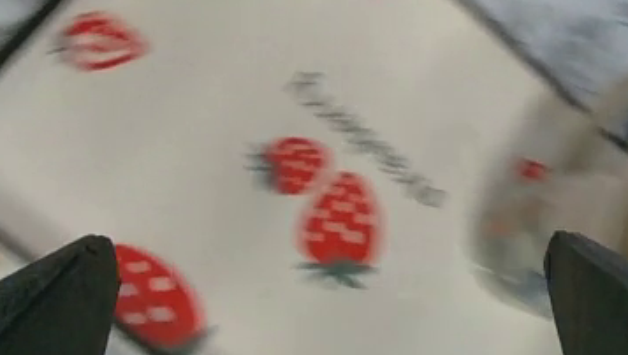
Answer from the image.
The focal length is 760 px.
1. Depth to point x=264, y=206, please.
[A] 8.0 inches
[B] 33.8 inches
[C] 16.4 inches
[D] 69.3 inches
C
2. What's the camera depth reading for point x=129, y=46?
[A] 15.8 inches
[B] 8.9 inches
A
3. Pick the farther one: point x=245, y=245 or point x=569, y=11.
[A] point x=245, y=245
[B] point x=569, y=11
B
